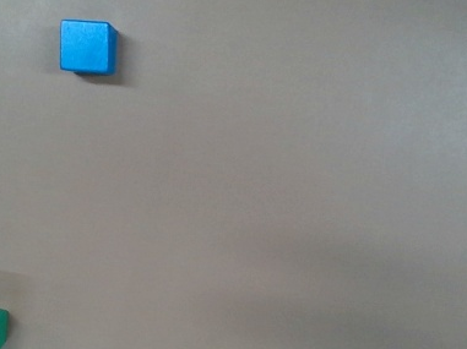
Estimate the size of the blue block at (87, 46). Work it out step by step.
Real span ≈ 5.6 cm
Edges: (60, 45), (116, 48)
Apparent span = √((116 - 60)² + (48 - 45)²) = 56 px
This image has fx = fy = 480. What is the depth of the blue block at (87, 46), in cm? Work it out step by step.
Depth = focal length × real span / apparent span = 480 × 5.6 / 56 = 48.0 cm
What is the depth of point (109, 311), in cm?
60.4
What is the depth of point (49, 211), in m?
0.574
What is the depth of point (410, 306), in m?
0.584
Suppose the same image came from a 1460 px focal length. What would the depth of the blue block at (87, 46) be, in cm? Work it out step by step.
Depth = focal length × real span / apparent span = 1460 × 5.6 / 56 = 146.0 cm
